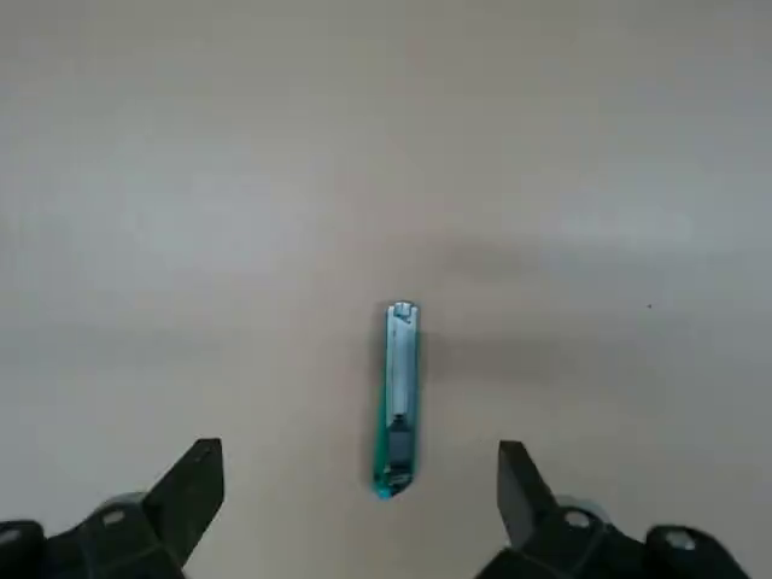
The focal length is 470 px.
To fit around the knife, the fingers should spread three centimetres.
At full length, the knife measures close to seventeen centimetres.
